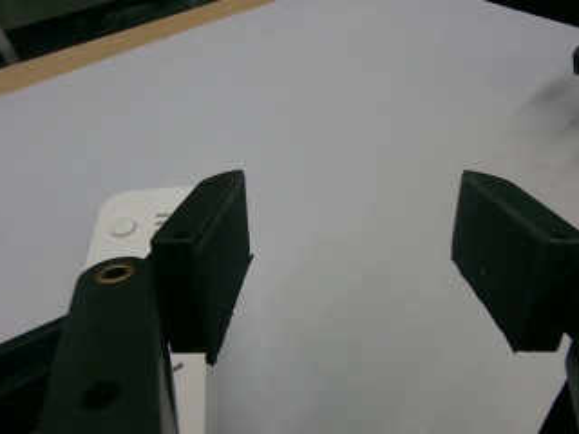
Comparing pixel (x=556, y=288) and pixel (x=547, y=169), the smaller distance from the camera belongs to pixel (x=556, y=288).
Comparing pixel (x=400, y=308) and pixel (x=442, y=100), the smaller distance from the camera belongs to pixel (x=400, y=308).
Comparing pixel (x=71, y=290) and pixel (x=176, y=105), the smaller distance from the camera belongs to pixel (x=71, y=290).
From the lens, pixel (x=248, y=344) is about 22.6 cm away.
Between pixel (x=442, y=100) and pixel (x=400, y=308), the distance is 24.3 cm.
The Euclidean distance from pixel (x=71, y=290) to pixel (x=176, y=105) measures 20.0 cm.
